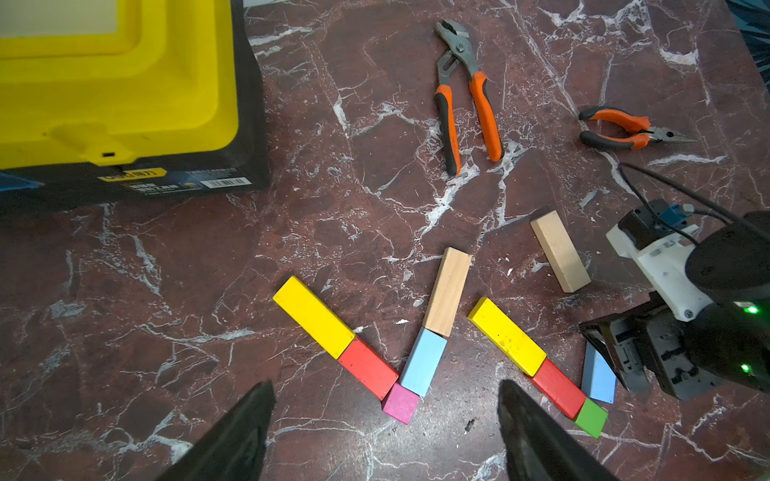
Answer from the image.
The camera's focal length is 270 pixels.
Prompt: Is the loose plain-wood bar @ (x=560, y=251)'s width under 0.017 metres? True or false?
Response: False.

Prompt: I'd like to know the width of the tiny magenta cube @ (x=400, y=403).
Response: Best guess: 0.032 metres.

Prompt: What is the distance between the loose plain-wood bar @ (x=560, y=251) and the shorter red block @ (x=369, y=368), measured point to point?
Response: It comes to 0.257 metres.

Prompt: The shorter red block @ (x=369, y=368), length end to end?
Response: 0.061 metres, roughly.

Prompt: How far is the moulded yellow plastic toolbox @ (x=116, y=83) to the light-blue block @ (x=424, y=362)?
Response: Looks like 0.306 metres.

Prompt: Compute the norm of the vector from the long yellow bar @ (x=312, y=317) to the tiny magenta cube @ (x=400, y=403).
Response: Just about 0.124 metres.

